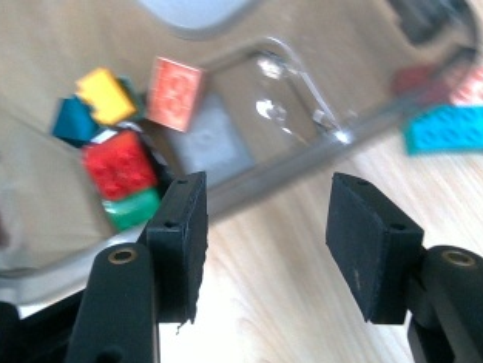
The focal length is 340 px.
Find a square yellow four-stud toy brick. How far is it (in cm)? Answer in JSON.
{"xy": [101, 91], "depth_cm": 21.4}
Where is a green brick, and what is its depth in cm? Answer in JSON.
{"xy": [133, 210], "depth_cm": 21.2}
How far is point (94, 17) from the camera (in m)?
0.302
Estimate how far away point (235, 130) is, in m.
0.268
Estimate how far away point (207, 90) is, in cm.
27.8
